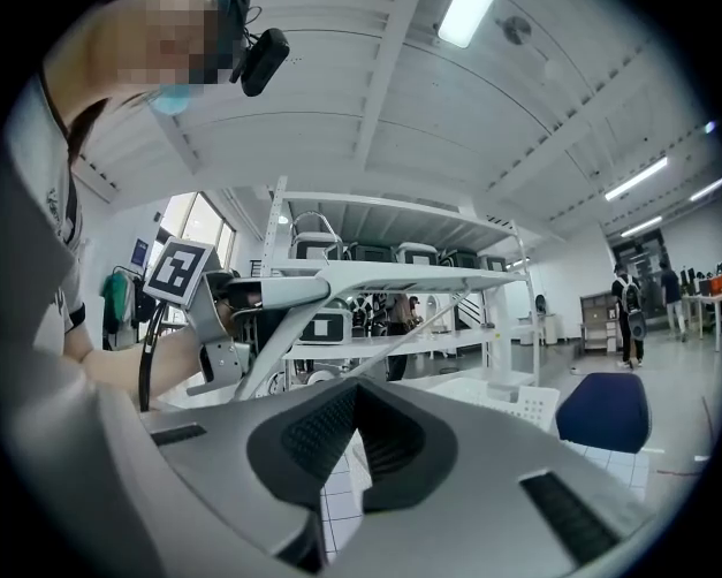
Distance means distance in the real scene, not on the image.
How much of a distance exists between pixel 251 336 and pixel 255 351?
0.017 meters

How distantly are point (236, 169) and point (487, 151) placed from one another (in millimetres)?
2674

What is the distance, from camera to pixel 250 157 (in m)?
1.359

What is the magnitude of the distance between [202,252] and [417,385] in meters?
1.421

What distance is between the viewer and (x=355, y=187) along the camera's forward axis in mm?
1715

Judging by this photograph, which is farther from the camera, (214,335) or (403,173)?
(403,173)

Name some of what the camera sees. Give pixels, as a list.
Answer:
- held hanger [396, 276]
- container [515, 402]

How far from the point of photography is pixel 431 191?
1758 mm

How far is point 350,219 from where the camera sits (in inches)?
44.32

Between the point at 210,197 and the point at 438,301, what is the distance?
22.821ft

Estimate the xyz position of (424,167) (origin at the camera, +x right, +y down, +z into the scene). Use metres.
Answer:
(0.713, -1.371, 1.657)

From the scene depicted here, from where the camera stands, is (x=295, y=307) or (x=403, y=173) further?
(x=403, y=173)

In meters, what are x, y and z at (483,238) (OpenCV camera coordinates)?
(1.097, -0.451, 1.339)

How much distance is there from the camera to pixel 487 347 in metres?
1.482

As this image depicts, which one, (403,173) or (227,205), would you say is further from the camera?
(227,205)

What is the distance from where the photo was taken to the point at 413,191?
1.780m

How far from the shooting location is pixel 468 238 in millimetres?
1370

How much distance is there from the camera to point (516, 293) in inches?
131.25
